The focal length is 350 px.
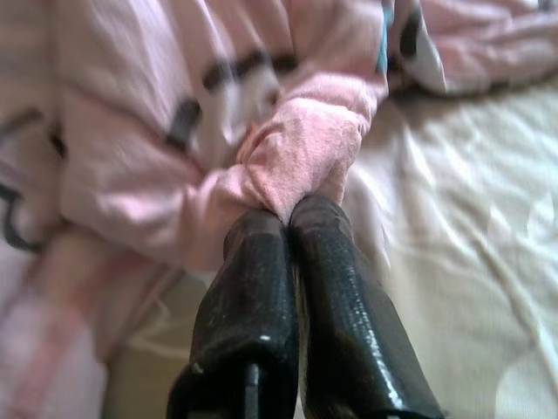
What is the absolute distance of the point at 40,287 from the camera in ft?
0.410

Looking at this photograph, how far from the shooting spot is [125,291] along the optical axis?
0.453 feet

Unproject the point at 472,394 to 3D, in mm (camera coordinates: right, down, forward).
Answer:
(73, 70, 127)

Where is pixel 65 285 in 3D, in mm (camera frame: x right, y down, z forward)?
(-77, 30, 129)

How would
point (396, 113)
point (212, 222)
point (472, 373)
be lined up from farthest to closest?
1. point (396, 113)
2. point (472, 373)
3. point (212, 222)

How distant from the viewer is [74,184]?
123 mm

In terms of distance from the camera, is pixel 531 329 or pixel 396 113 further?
pixel 396 113

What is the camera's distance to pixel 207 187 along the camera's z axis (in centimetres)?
12.2

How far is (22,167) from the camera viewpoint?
125 millimetres

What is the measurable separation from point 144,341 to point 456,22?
259 millimetres

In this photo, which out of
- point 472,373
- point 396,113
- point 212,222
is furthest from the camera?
point 396,113

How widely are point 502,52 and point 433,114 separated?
67 millimetres

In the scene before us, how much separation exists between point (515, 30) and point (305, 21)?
18.0 cm

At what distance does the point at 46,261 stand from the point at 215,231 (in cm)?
6.8

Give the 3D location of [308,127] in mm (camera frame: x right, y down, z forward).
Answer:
(11, -26, 115)

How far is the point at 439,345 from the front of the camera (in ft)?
0.452

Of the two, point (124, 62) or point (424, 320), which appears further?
point (424, 320)

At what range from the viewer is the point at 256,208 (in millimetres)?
93

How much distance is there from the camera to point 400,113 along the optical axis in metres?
0.223

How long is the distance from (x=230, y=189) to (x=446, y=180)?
142 millimetres

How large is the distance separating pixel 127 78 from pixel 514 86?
0.259 m

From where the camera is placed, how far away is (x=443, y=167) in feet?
0.653

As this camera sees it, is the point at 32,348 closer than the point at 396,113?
Yes
